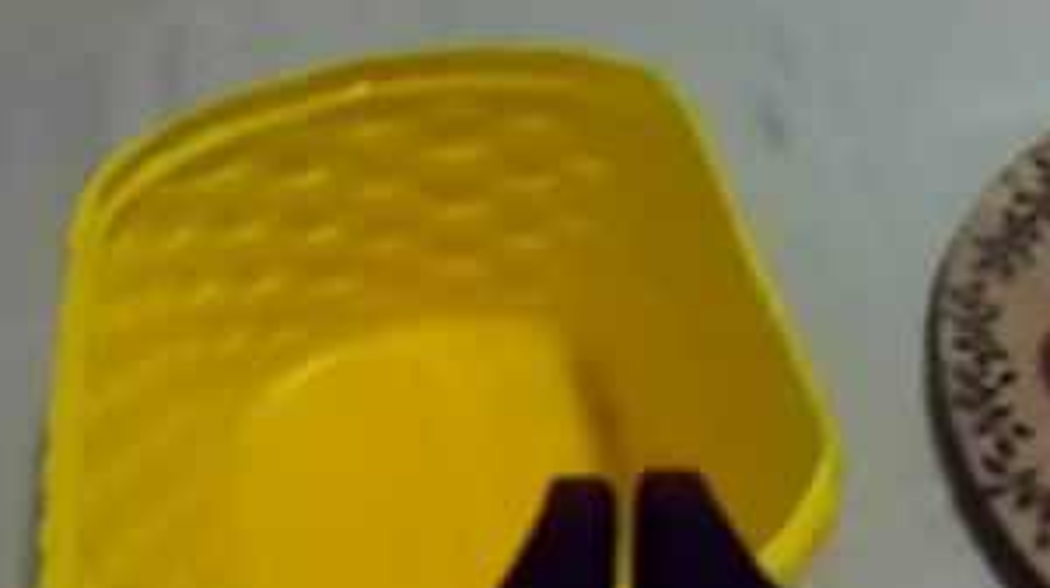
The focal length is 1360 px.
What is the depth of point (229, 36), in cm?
64.7
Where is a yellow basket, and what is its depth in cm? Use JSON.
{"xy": [421, 299], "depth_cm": 49.1}
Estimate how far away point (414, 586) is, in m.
0.42
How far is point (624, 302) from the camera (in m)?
0.46
